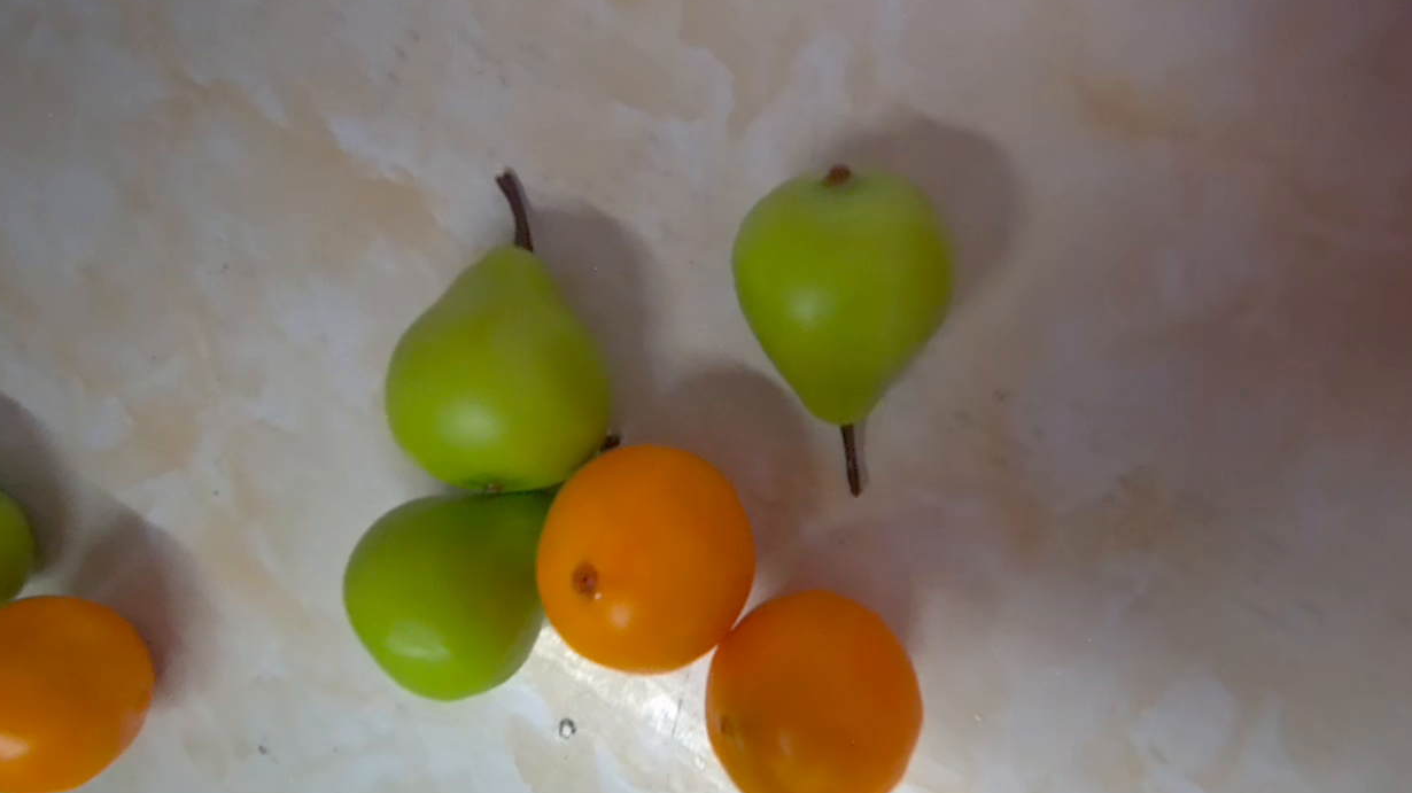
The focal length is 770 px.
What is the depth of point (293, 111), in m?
0.14
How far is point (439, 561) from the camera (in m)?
0.12
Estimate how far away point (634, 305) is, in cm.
13.2
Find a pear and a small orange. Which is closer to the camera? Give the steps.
Pear: pixel (496, 375), depth ≈ 11.0 cm
Small orange: pixel (37, 691), depth ≈ 13.2 cm
Compare the depths: 11.0 < 13.2
Closer: pear
